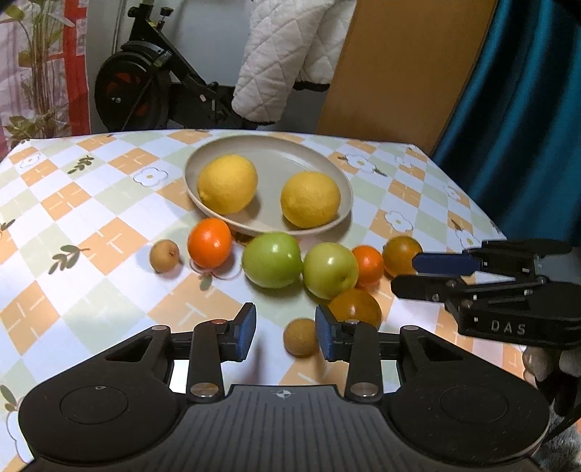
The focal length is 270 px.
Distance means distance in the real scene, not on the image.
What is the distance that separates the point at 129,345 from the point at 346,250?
7.01 inches

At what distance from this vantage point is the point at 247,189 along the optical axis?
0.819 feet

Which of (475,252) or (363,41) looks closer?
(475,252)

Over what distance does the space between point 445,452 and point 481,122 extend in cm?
70.9

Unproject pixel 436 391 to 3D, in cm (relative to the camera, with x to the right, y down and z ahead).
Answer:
(3.8, 3.6, 5.2)

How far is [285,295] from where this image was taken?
8.95 inches

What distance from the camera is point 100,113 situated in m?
0.99

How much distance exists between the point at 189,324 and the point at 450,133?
70.2 cm

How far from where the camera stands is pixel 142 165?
30.9 centimetres

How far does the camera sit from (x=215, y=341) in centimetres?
9.1

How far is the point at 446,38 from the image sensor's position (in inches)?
15.73

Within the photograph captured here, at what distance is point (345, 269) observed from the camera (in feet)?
0.69

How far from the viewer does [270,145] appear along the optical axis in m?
0.37

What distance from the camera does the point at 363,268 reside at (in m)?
0.23

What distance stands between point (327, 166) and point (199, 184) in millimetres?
182

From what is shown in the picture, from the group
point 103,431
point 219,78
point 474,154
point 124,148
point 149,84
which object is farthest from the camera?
point 219,78

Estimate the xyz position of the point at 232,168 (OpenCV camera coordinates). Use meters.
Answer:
(-0.048, -0.072, 0.243)

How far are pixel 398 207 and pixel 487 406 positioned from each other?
352 mm

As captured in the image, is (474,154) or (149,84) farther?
(149,84)

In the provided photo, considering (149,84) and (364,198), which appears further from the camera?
(149,84)

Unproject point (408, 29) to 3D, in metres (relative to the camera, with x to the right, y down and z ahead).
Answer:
(0.278, -0.485, 0.414)

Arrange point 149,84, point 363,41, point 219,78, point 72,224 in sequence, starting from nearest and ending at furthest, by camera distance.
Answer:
point 72,224
point 363,41
point 149,84
point 219,78

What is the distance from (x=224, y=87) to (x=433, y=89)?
2.359 feet
